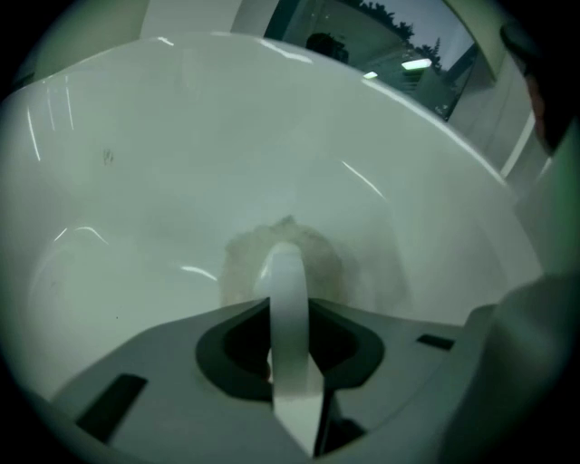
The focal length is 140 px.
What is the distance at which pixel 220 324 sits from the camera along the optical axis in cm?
5.7

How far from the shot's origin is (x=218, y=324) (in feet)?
0.19
